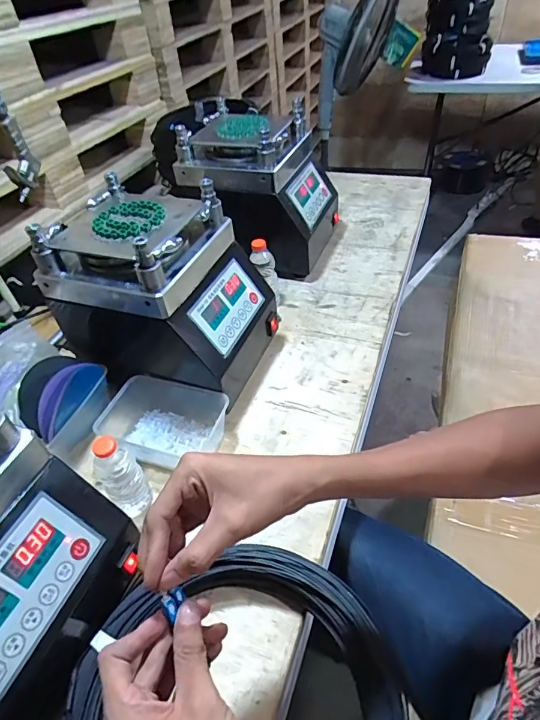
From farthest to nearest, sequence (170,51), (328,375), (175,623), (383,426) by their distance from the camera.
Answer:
(383,426) → (170,51) → (328,375) → (175,623)

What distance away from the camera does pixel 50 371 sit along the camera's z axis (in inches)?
26.28

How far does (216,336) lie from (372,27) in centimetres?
179.6

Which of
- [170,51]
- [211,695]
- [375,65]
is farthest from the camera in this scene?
[375,65]

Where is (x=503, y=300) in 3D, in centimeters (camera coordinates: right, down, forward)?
(56.9, -14.5, 108.7)

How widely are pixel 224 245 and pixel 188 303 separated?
128 mm

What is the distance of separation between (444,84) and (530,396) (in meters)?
1.838

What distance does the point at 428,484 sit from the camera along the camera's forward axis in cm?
37.1

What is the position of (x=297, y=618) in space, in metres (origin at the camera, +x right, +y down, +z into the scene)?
(0.031, 0.290, 0.501)

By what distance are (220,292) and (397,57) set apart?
1.840 meters

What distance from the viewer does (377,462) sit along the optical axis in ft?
1.196

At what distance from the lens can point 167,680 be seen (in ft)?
0.997

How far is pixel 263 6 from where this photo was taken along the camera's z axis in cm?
180.7

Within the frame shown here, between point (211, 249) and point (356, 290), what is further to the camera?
point (356, 290)

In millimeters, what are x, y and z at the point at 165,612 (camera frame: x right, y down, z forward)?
(-74, 180, 317)

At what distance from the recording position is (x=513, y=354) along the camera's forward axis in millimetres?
957

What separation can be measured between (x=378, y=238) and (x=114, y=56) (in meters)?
0.906

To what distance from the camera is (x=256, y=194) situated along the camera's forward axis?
33.64 inches

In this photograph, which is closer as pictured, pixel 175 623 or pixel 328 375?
pixel 175 623

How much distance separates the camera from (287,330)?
860 millimetres

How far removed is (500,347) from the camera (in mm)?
977

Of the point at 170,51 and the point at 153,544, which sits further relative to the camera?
the point at 170,51

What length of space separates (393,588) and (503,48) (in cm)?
267.6
